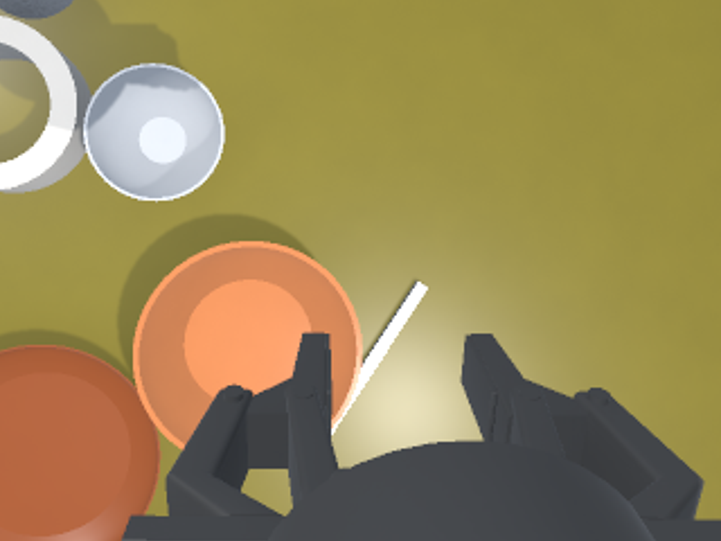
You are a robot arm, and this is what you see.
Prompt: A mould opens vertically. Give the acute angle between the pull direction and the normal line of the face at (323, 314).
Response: 52°

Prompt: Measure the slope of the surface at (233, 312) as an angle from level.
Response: 0°

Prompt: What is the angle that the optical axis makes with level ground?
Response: 77°

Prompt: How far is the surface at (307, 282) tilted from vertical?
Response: 36°

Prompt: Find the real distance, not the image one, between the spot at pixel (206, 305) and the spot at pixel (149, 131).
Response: 5.1 inches

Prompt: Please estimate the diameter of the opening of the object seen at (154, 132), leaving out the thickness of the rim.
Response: 3.3 inches

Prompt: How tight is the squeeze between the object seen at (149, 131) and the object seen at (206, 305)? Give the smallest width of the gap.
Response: 1.5 inches

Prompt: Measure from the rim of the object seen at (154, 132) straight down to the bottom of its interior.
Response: 1.7 inches

